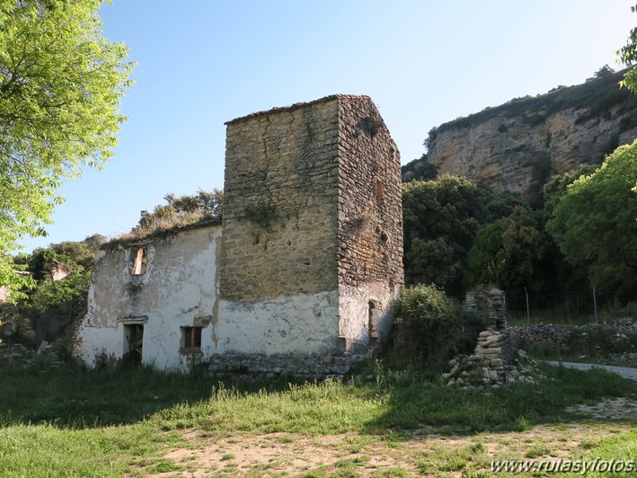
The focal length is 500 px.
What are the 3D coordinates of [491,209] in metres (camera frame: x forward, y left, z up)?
(36.28, -12.66, 2.15)

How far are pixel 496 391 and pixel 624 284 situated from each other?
19.1 meters

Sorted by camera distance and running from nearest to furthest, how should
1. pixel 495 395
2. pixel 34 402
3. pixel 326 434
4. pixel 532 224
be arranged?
1. pixel 326 434
2. pixel 495 395
3. pixel 34 402
4. pixel 532 224

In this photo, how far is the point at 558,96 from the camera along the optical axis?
54089mm

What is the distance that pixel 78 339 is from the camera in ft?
53.0

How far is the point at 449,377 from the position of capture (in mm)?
10215

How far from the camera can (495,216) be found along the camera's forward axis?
117ft

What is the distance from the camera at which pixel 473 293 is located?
16603mm

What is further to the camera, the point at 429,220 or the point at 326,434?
the point at 429,220

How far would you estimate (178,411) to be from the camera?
8902mm

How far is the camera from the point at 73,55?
9134 millimetres

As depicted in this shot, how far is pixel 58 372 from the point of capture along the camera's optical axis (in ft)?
48.8

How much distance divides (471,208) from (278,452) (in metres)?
30.5

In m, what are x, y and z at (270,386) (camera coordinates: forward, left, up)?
(10.82, 1.04, -3.22)

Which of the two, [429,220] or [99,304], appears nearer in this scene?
[99,304]

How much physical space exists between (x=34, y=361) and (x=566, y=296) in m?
24.9

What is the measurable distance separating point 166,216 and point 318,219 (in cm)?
974

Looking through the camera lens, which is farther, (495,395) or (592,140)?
(592,140)

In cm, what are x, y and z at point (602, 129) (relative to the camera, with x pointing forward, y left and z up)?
(4394, -2527, 972)

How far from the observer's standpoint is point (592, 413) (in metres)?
7.86

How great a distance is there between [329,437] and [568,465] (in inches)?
125

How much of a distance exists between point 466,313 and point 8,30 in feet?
36.6

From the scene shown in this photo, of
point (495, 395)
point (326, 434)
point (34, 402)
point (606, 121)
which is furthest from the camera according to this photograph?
point (606, 121)
